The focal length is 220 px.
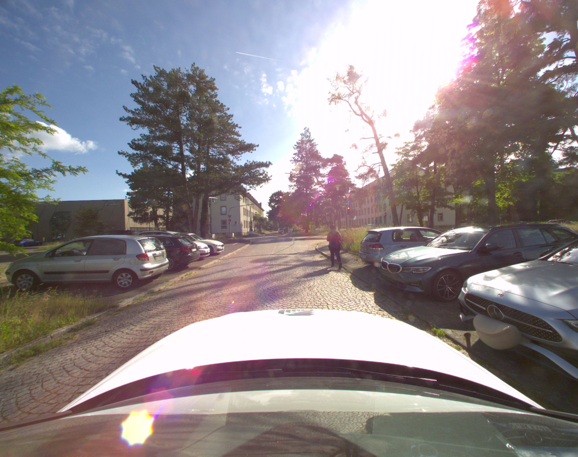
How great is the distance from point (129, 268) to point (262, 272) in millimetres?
3925

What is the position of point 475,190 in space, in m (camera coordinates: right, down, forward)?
(17.05, -3.37, 20.18)

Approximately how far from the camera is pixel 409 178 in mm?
32942

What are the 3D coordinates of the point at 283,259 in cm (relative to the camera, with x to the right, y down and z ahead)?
(-45, 161, 1086)

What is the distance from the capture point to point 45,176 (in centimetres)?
752

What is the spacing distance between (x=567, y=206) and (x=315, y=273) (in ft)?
342

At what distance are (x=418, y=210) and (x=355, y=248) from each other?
85.8ft

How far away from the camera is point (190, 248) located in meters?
9.14

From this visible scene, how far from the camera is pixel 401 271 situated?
15.7ft

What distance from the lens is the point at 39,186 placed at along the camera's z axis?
8.89m

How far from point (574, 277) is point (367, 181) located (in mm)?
27150

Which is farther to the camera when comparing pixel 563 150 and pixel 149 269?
pixel 563 150

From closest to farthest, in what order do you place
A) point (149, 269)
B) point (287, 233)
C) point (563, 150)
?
point (149, 269) < point (563, 150) < point (287, 233)

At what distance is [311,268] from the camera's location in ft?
27.3

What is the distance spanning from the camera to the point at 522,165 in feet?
55.9

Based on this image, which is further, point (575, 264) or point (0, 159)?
point (0, 159)

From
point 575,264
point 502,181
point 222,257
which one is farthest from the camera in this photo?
point 502,181

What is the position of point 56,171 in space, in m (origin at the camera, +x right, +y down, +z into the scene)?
(-8.36, -1.95, 7.66)

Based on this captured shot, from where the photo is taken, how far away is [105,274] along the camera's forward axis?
6.03 meters

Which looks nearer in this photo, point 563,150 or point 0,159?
point 563,150

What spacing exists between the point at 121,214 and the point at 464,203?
67.5 meters

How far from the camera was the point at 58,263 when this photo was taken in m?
5.86

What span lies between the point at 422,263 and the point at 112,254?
25.9 ft
